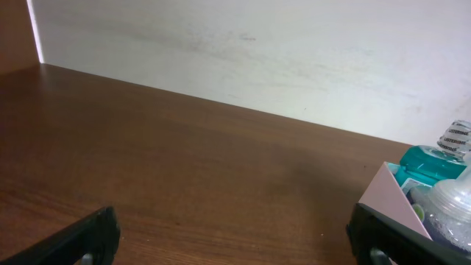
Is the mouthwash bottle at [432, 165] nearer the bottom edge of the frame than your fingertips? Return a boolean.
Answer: False.
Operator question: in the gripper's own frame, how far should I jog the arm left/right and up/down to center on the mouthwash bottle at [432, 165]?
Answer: 0.234 m right, 0.086 m down.
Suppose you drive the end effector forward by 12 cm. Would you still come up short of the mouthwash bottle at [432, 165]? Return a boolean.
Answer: true
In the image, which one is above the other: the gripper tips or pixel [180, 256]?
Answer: The gripper tips.
